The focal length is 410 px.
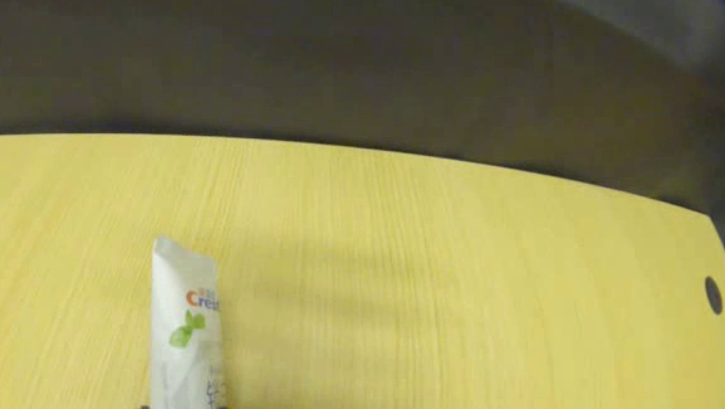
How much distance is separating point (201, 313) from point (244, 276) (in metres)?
0.078

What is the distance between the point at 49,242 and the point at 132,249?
60 mm

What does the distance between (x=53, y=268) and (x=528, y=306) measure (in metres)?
0.321

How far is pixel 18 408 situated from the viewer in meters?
0.120

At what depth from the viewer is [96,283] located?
188 mm

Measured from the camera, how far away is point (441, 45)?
25.1 centimetres

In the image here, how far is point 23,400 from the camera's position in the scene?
0.124 m

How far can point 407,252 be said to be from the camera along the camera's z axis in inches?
10.64

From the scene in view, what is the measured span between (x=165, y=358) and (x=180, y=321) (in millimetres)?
18

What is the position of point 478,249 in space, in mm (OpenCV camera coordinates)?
(89, 35, 292)

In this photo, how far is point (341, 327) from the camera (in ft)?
0.707

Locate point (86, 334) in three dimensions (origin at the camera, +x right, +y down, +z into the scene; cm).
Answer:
(-14.1, 7.9, 16.5)

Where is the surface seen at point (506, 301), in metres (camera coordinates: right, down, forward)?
(0.107, 0.070, 0.264)

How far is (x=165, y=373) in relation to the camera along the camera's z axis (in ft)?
0.391

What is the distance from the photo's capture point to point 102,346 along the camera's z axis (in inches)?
6.45

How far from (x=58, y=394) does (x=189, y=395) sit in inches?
3.78

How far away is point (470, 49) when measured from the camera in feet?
0.840
